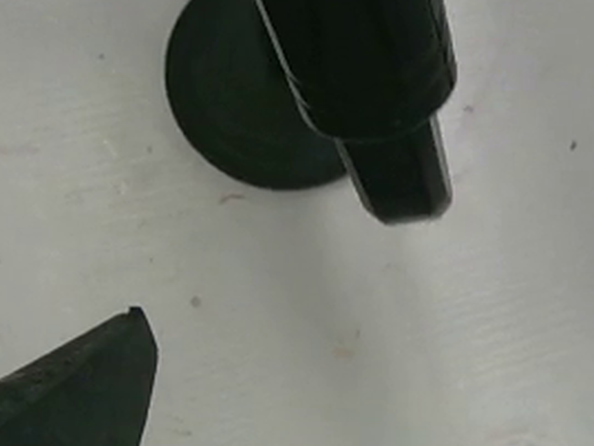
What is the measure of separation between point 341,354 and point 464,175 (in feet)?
0.341

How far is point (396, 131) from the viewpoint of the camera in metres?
0.165

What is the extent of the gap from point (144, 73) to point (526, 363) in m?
0.231

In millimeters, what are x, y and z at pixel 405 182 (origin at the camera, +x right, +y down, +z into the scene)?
(23, -9, 181)

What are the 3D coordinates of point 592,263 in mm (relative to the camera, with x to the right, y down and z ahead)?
(142, 20, 402)

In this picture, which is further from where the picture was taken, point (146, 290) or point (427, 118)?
point (146, 290)

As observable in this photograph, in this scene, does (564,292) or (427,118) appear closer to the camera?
(427,118)

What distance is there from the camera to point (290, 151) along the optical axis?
1.350 ft

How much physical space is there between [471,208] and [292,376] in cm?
11.6

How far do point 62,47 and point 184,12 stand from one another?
0.203ft

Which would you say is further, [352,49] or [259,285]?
[259,285]

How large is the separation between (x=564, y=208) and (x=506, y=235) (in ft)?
0.102

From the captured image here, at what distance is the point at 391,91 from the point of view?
0.157 meters

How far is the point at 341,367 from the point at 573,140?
15.7 centimetres

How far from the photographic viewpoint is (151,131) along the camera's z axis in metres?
0.433

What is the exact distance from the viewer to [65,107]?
0.439 m

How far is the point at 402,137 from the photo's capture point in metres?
0.168

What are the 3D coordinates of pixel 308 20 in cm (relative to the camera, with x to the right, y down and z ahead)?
(0.2, -3.4, 14.7)

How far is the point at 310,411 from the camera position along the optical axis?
0.409 meters

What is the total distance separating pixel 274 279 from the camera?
0.418 m

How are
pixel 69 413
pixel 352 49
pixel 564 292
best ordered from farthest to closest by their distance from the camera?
1. pixel 564 292
2. pixel 352 49
3. pixel 69 413

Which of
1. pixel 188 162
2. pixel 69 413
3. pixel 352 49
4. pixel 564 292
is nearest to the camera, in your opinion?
pixel 69 413

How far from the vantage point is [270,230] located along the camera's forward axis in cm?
42.1
